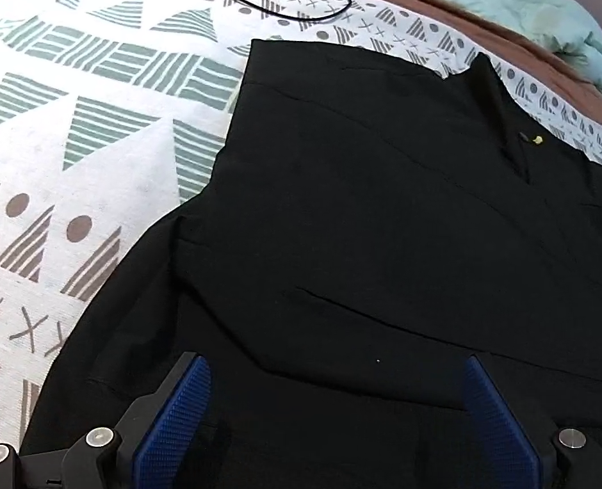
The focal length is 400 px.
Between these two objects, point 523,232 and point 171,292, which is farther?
point 523,232

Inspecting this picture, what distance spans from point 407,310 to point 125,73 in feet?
0.885

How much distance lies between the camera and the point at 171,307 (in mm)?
165

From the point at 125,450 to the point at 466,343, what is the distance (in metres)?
0.177

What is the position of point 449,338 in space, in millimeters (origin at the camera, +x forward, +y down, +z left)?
(192, 50, -78)

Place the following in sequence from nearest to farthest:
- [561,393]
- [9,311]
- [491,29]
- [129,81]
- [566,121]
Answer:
1. [9,311]
2. [561,393]
3. [129,81]
4. [566,121]
5. [491,29]

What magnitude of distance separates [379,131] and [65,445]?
26.5 cm

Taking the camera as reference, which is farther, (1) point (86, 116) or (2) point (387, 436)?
(1) point (86, 116)

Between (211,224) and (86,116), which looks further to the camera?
(86,116)

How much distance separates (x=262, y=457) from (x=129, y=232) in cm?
13.1

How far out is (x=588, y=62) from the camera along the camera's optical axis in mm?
687

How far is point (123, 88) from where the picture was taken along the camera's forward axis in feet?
0.851

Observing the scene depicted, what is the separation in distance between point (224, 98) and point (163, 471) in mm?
264

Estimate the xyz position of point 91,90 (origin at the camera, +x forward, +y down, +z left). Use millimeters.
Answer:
(249, -115, 160)

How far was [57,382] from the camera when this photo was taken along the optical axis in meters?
0.128

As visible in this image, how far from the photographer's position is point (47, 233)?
0.588 ft

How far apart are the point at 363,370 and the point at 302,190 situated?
0.333 ft

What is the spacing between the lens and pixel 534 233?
0.276m

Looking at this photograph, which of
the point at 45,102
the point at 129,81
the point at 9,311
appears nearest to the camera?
the point at 9,311

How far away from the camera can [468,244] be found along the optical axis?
0.230 metres

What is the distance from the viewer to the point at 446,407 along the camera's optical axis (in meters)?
0.173

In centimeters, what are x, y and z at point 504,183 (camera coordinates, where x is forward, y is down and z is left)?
(29.8, -5.3, -17.2)

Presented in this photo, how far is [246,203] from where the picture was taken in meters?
0.202
